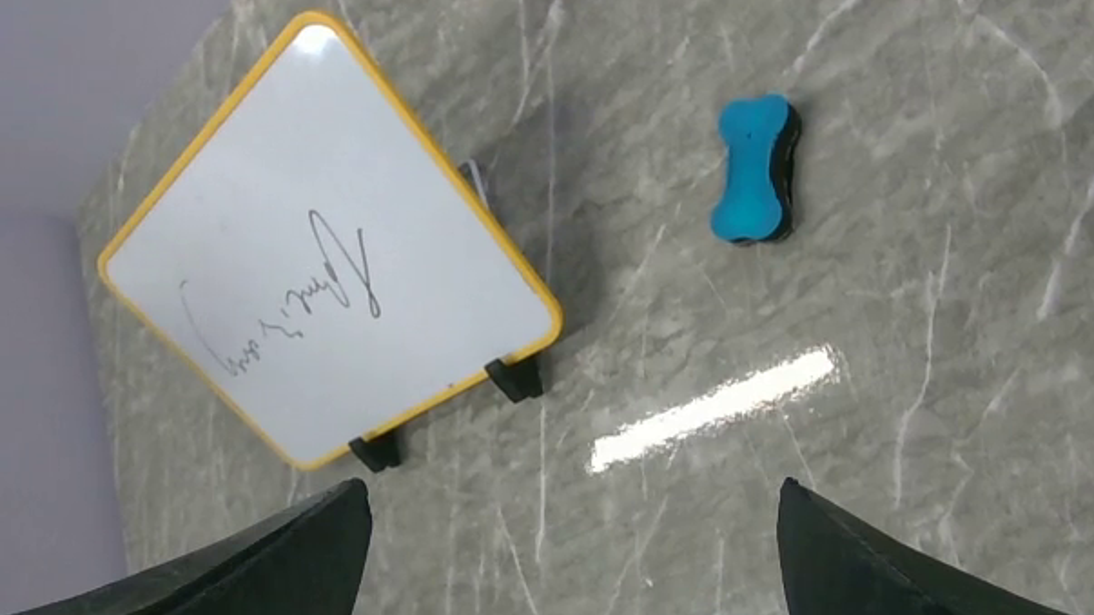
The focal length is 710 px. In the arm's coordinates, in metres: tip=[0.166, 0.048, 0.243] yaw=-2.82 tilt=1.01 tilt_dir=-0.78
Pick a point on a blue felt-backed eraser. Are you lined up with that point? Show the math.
Blue felt-backed eraser: at (759, 131)
Where the gripper would land if lowered straight down: (878, 442)
Error right in the image ~ -0.053 m
Error up in the image ~ 0.155 m
Image right, in the arm's axes = (cos(yaw), sin(yaw)) = (cos(-2.82), sin(-2.82)) = (-0.949, -0.316)
Image up, in the arm's axes = (-sin(yaw), cos(yaw)) = (0.316, -0.949)
Move = error right * image right + error up * image up = -0.053 * (-0.949, -0.316) + 0.155 * (0.316, -0.949) = (0.099, -0.130) m
New position = tip + move = (0.166, 0.048) + (0.099, -0.130) = (0.265, -0.082) m
Length of the move = sqrt(0.099**2 + (-0.130)**2) = 0.163 m
Lined up (within 0.02 m)? 0.163 >= 0.02, so no
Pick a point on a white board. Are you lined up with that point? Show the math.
White board: at (320, 263)
Where the gripper would land if lowered straight down: (878, 442)
Error right in the image ~ -0.305 m
Error up in the image ~ 0.104 m
Image right, in the arm's axes = (cos(yaw), sin(yaw)) = (cos(-2.82), sin(-2.82)) = (-0.949, -0.316)
Image up, in the arm's axes = (-sin(yaw), cos(yaw)) = (0.316, -0.949)
Move = error right * image right + error up * image up = -0.305 * (-0.949, -0.316) + 0.104 * (0.316, -0.949) = (0.322, -0.002) m
New position = tip + move = (0.166, 0.048) + (0.322, -0.002) = (0.488, 0.046) m
Length of the move = sqrt(0.322**2 + (-0.002)**2) = 0.322 m
Lined up (within 0.02 m)? 0.322 >= 0.02, so no
